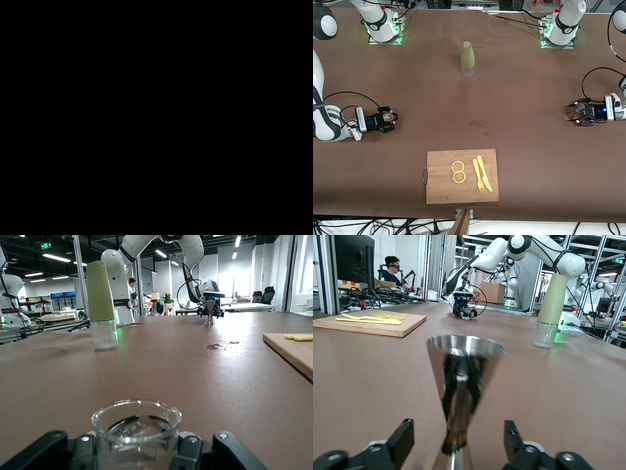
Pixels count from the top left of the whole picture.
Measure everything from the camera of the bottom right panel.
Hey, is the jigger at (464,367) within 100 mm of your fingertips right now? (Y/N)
Y
